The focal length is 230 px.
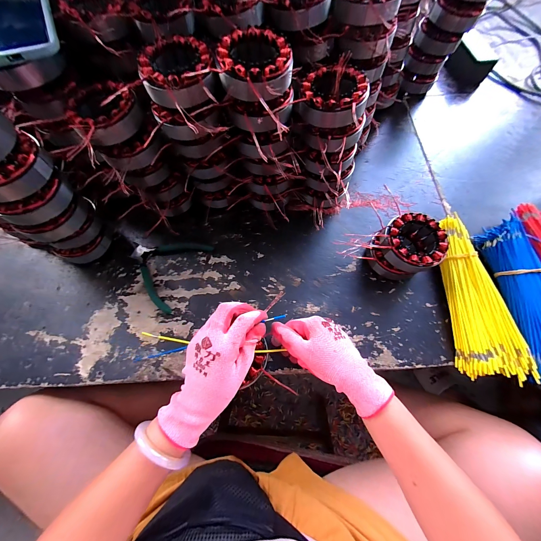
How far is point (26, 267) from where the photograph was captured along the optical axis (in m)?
0.420

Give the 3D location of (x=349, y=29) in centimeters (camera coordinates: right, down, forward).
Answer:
(11.4, -34.9, 33.9)

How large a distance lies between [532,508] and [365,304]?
0.977 feet

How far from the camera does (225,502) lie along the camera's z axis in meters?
0.302

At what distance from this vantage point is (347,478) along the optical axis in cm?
40.5

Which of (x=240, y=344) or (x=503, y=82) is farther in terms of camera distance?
(x=503, y=82)

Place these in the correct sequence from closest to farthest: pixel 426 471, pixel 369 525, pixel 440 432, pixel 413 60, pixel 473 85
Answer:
pixel 426 471
pixel 369 525
pixel 440 432
pixel 413 60
pixel 473 85

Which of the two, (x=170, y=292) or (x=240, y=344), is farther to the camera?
(x=170, y=292)

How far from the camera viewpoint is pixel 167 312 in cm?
37.6

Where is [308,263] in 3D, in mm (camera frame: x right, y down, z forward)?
(67, -13, 412)

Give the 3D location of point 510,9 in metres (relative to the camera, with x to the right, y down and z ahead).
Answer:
(0.690, -0.749, 0.673)

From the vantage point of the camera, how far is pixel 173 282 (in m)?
0.399

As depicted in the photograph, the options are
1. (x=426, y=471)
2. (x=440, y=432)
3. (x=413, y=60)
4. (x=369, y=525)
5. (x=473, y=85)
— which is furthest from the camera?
(x=473, y=85)

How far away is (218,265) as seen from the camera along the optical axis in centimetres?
41.1

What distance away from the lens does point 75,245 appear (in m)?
0.369

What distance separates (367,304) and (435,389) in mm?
625

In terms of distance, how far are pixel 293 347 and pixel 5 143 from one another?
1.236ft

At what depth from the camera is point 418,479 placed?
225 mm

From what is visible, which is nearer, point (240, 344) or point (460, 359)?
point (240, 344)

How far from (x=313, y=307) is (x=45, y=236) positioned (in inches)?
15.65

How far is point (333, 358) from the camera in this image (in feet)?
0.859

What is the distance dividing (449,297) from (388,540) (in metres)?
0.350

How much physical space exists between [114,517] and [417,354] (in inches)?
15.87
